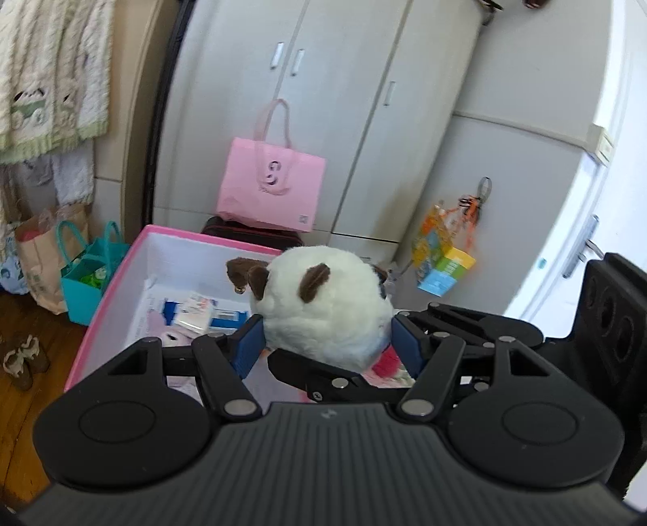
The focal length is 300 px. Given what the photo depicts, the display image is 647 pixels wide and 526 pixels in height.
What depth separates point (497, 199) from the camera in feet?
2.870

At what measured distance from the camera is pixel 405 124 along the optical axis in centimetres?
108.5

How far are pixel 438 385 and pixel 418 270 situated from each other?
3.343ft

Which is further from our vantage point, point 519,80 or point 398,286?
point 398,286

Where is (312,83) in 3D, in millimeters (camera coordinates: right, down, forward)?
(-48, -569, 917)

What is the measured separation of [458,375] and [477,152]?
1133mm

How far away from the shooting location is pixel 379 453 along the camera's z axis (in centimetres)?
4.6

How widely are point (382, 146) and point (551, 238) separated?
2.314 ft

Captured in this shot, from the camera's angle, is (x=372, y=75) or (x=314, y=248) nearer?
(x=314, y=248)

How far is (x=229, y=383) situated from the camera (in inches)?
2.79

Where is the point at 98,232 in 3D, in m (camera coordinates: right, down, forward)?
(-0.996, -0.076, 1.042)

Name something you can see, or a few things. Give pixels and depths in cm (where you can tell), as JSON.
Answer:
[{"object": "colourful toy", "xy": [445, 255], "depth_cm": 91.1}, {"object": "pink-rimmed white box", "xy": [121, 275], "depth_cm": 28.6}, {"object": "pink tote bag", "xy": [270, 182], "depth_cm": 94.6}, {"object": "teal bag", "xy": [88, 279]}, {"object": "round white plush toy", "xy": [323, 308], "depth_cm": 13.6}]

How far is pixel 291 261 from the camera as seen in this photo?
147mm

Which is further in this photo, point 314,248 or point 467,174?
point 467,174

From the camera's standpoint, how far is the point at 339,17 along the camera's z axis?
31.76 inches

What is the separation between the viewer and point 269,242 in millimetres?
973

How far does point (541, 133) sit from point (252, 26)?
38.27 inches

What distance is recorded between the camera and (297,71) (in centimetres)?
88.1
